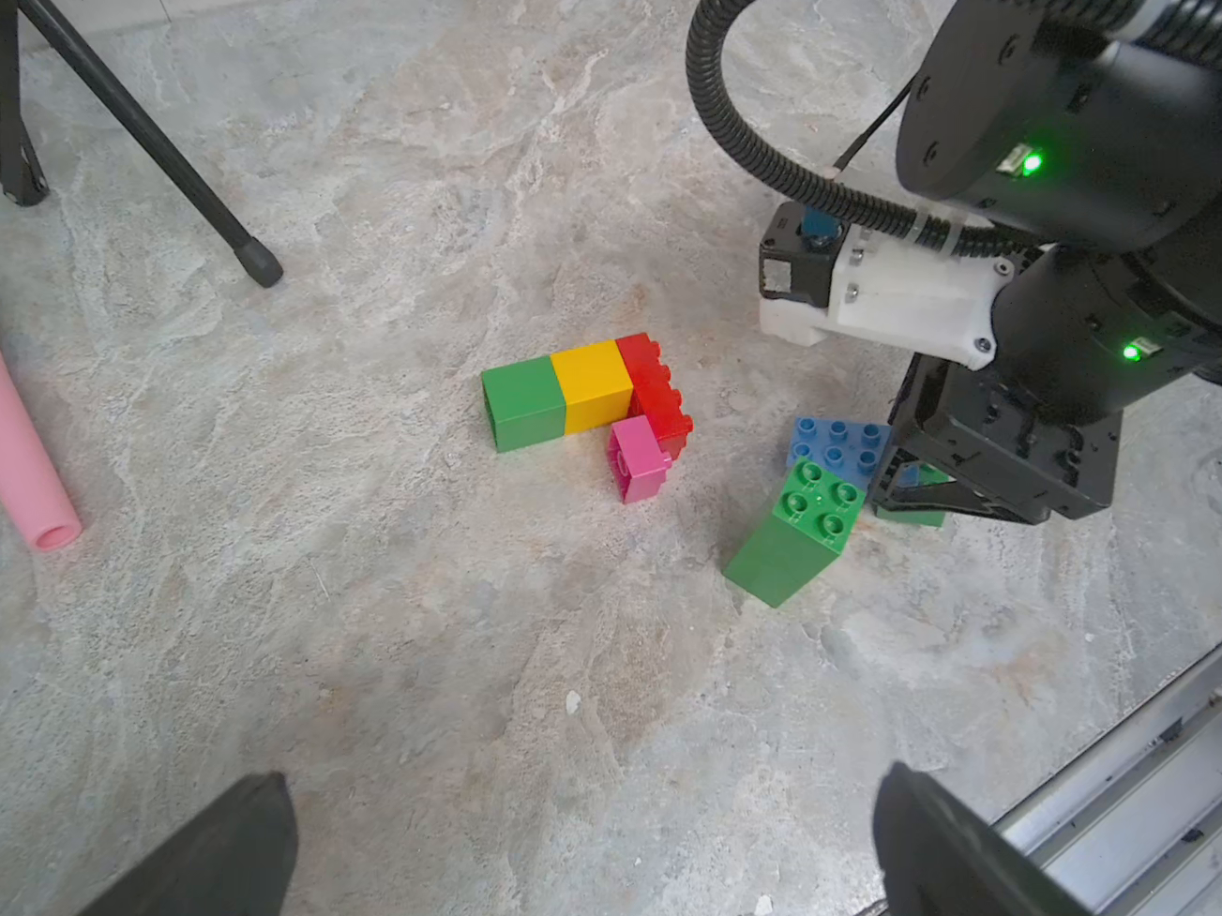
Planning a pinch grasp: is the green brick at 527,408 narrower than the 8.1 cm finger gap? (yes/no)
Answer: Yes.
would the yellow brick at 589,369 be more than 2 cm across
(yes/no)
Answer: Yes.
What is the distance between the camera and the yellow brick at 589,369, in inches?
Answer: About 13 in.
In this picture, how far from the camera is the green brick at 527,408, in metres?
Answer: About 0.32 m.
